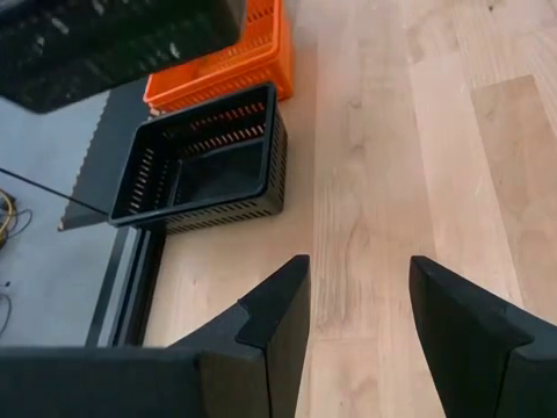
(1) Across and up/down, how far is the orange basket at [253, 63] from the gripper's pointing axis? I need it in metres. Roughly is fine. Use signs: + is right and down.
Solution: -0.08, -0.07
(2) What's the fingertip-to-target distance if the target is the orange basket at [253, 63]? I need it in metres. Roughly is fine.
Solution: 0.30
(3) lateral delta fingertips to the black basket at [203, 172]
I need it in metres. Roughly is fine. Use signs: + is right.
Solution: -0.14
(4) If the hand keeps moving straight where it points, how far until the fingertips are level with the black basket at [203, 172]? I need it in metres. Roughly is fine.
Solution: 0.28
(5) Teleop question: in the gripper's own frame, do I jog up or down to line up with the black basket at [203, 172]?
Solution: down
